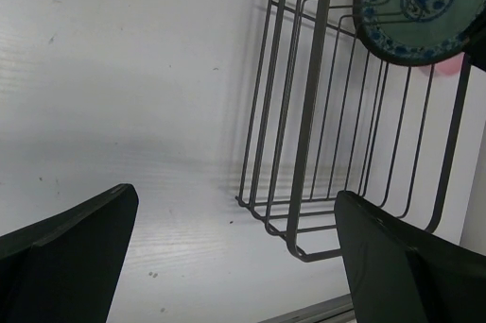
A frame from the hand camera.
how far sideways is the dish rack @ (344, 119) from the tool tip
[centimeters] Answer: Right 12.4 centimeters.
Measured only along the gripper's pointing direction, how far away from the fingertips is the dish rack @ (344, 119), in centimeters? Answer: ~24.8 centimeters.
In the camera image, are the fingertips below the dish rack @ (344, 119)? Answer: Yes.
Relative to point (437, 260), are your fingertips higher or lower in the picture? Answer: Higher.
